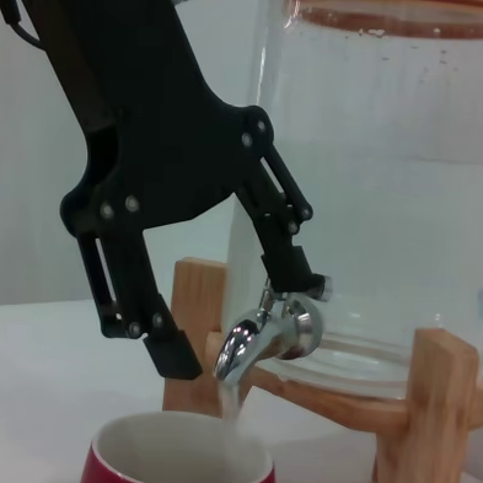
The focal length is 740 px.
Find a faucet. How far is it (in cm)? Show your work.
Location: (263, 334)
Opposite edges: (235, 385), (308, 297)
Span in the image = √((308 - 235)² + (385 - 297)²) = 114 px
Physical span ≈ 5.7 cm
Distance from the camera = focal length × physical span / span in the image = 740 × 5.7 / 114 = 37.0 cm
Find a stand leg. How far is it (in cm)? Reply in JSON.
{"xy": [422, 459], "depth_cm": 34.7}
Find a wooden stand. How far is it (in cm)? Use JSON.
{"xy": [422, 428], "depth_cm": 34.7}
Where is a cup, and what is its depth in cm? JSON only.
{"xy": [167, 476], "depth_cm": 36.3}
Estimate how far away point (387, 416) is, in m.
0.356
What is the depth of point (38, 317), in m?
0.780
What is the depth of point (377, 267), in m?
0.363
